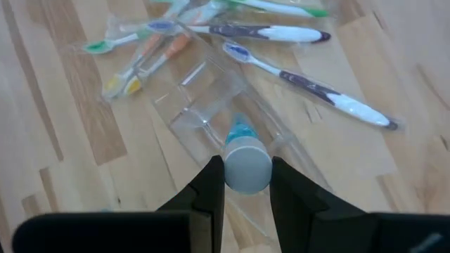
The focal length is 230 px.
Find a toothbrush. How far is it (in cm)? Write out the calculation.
Pixel: (358, 109)
Endpoints: (223, 44), (397, 128)
Size in the image = √((397 − 223)² + (128 − 44)²) = 193 px
Actual size ≈ 19.0 cm
Distance from the camera = focal length × actual size ÷ size in the image = 230 × 19.0 ÷ 193 = 22.6 cm
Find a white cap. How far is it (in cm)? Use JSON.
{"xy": [247, 159], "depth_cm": 10.1}
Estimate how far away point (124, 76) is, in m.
0.271
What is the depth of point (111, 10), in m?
0.278
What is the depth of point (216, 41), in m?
0.245
